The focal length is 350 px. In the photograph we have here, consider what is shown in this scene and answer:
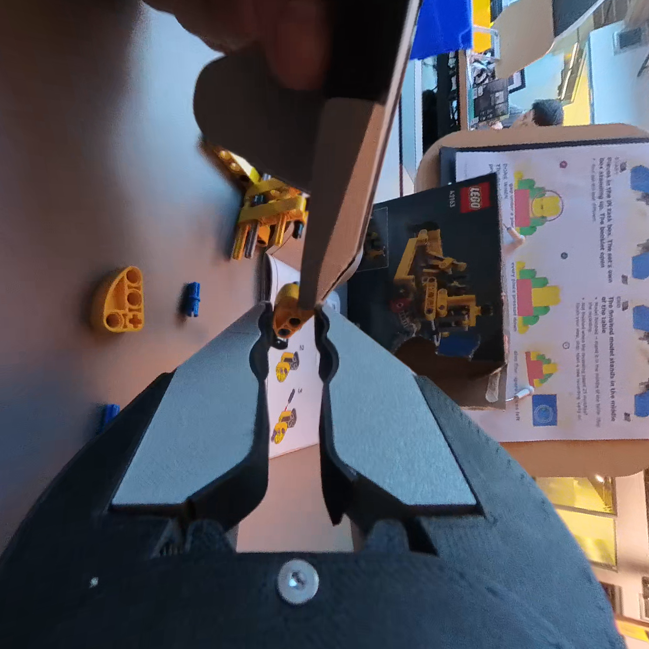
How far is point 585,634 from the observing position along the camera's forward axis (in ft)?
0.163

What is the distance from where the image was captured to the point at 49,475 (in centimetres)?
9.9

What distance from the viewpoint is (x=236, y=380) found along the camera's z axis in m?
0.090

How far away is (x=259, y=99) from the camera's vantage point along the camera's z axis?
0.103 meters

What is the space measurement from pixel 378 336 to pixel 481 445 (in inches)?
9.01

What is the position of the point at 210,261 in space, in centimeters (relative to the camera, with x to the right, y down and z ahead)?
(-5.7, -3.0, 16.9)

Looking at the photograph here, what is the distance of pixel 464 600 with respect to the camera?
0.158ft

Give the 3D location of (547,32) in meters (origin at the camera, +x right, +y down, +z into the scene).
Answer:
(0.958, -1.268, 1.693)

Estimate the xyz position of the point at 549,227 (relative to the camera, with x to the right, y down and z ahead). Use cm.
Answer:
(21.6, -9.2, 36.8)

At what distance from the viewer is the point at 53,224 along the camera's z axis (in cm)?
10.6

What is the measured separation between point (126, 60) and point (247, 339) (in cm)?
12.1

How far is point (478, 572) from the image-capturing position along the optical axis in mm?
55

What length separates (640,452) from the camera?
14.52 inches

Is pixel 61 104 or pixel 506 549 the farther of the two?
pixel 61 104

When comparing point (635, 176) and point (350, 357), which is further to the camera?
point (635, 176)

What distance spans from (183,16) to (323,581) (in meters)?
0.167

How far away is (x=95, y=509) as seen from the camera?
5.8 centimetres

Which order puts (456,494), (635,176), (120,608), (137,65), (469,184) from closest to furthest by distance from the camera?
(120,608) < (456,494) < (137,65) < (469,184) < (635,176)

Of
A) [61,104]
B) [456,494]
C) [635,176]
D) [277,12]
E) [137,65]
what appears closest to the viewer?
[456,494]

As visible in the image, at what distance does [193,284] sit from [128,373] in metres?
0.048

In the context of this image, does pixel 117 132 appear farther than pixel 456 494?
Yes

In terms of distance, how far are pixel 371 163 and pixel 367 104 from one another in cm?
1.4

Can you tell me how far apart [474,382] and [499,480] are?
222mm
